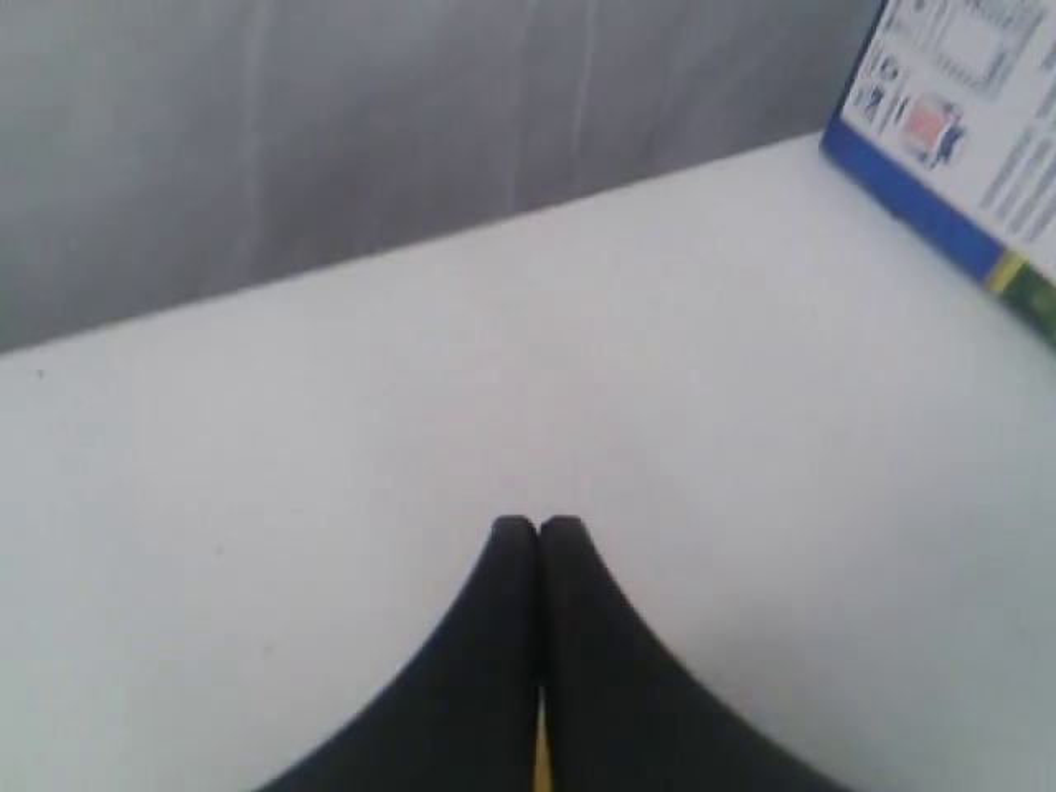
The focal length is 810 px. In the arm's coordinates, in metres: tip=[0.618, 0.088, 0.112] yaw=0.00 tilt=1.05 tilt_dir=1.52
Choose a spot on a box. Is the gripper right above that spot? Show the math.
Box: pixel (944, 122)
Where the gripper would land: (495, 747)
Offset right in the picture ~ 0.154 m
Offset up in the picture ~ 0.202 m
Picture right, in the arm's axes = (cos(yaw), sin(yaw)) = (cos(0.00), sin(0.00)) = (1.000, 0.000)
Picture up, in the arm's axes = (-sin(yaw), cos(yaw)) = (0.000, 1.000)
Move = offset right * picture right + offset up * picture up = 0.154 * (1.000, 0.000) + 0.202 * (0.000, 1.000) = (0.154, 0.202) m
Goal = tip + move = (0.618, 0.088) + (0.154, 0.202) = (0.772, 0.290) m
Length of the move = sqrt(0.154**2 + 0.202**2) = 0.254 m
Lined up (within 0.02 m)? 0.254 >= 0.02, so no
